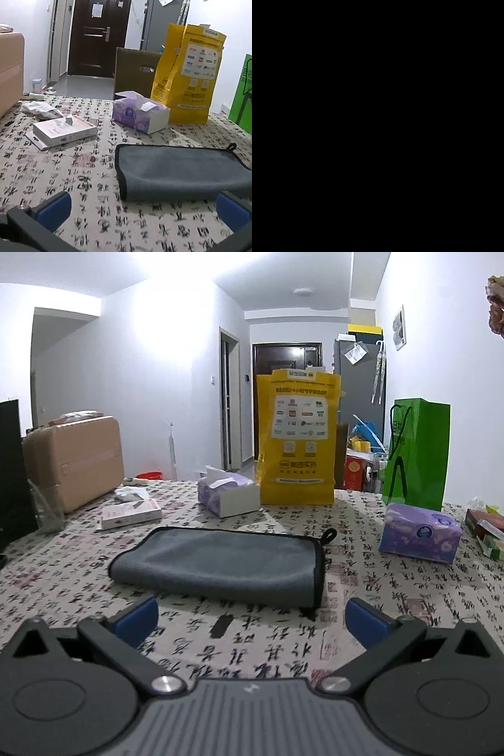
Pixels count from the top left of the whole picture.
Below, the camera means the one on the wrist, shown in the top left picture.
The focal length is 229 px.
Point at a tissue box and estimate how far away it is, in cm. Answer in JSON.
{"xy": [141, 115], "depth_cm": 57.8}
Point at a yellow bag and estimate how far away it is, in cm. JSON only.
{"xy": [189, 80], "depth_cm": 62.5}
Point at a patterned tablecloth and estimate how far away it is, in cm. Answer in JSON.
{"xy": [23, 166], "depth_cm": 37.6}
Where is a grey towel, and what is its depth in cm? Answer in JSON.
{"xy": [185, 170], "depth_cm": 42.5}
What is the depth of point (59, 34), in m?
3.634
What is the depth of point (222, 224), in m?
0.324
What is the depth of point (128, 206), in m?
0.337
